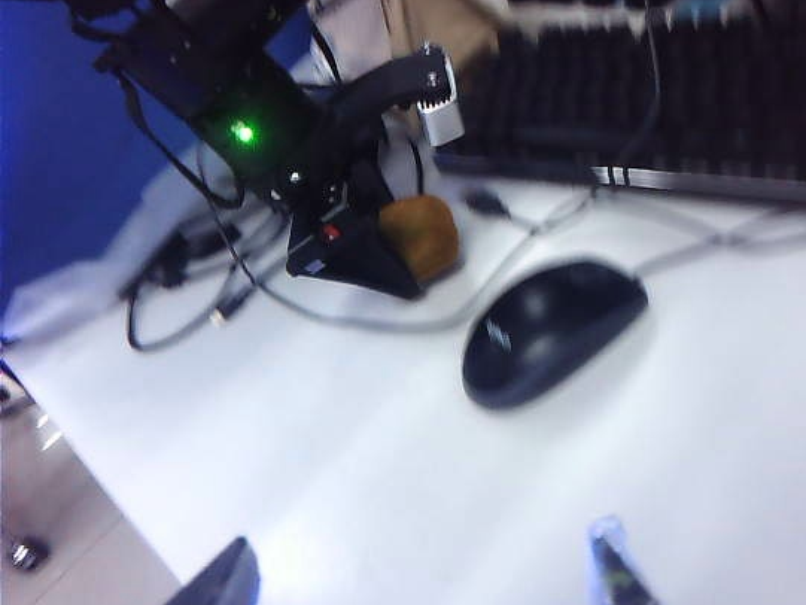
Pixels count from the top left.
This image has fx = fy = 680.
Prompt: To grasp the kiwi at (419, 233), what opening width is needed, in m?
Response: 0.039 metres.

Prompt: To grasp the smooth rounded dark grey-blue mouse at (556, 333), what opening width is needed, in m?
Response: 0.056 metres.

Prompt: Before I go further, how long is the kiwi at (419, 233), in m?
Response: 0.057 metres.

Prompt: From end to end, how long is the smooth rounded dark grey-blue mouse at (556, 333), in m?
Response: 0.105 metres.

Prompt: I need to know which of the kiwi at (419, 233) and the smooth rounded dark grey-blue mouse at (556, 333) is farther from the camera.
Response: The kiwi.

